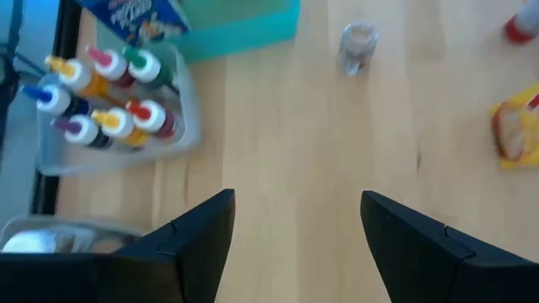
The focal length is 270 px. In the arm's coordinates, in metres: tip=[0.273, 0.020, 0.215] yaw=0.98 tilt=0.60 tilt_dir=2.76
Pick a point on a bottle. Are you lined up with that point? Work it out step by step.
Bottle: pixel (59, 103)
Where the gripper would land if lowered vertically: (306, 213)
Gap right in the picture ~ -0.260 m
Gap up in the picture ~ 0.112 m
Picture right, in the arm's axes = (cos(yaw), sin(yaw)) = (cos(0.98), sin(0.98)) = (0.557, 0.830)
Picture up, in the arm's axes = (-sin(yaw), cos(yaw)) = (-0.830, 0.557)
Move = gap right * picture right + gap up * picture up = -0.260 * (0.557, 0.830) + 0.112 * (-0.830, 0.557) = (-0.238, -0.153) m
Target = tip + move = (0.273, 0.020) + (-0.238, -0.153) = (0.035, -0.133) m
Length of the move = sqrt((-0.238)**2 + (-0.153)**2) = 0.283 m
Lined up (within 0.02 m)? 0.283 >= 0.02, so no
